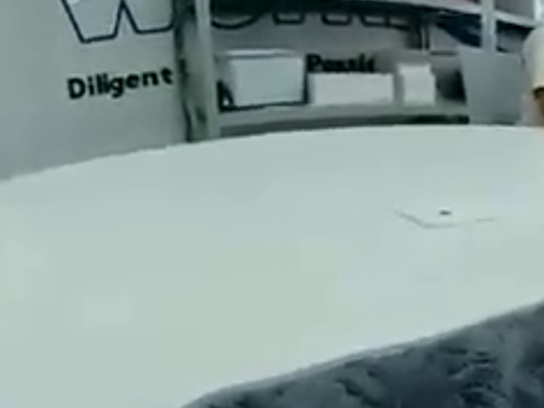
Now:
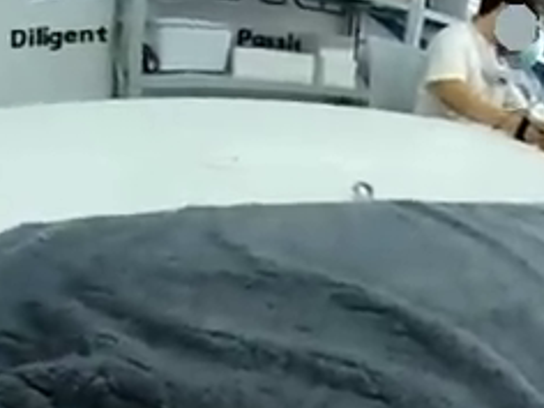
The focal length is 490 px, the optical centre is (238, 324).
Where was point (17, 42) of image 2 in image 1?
[75, 92]
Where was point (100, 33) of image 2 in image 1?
[164, 74]
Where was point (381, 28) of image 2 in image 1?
[449, 37]
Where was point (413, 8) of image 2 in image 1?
[485, 11]
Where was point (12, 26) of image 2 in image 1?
[68, 76]
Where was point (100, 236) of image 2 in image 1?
out of view
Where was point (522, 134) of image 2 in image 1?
out of view
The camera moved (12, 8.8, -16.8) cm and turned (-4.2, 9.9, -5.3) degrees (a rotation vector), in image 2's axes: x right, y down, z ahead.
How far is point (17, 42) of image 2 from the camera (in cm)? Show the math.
In image 1: (75, 92)
Lens distortion: too large to triangulate
Depth by eye ≈ 208.0 cm
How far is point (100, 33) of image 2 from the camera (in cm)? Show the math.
In image 1: (164, 74)
Lens distortion: too large to triangulate
Depth by eye ≈ 224.0 cm
